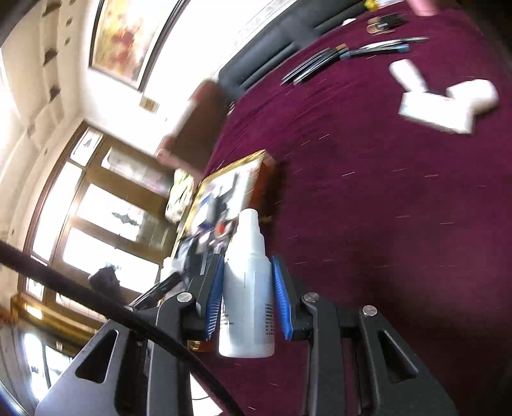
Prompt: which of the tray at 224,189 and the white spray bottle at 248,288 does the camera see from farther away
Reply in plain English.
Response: Between the tray at 224,189 and the white spray bottle at 248,288, the greater distance from the camera belongs to the tray.

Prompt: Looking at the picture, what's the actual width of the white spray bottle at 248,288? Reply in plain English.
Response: To grasp the white spray bottle at 248,288, the gripper must open about 1 in.

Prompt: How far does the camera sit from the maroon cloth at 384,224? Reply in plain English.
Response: The maroon cloth at 384,224 appears at a camera distance of 5 in.

